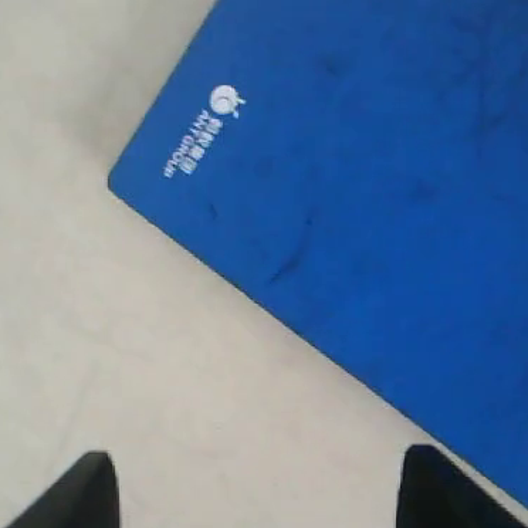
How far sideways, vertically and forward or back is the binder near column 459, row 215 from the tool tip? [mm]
right by 64 mm, up by 25 mm, forward by 109 mm

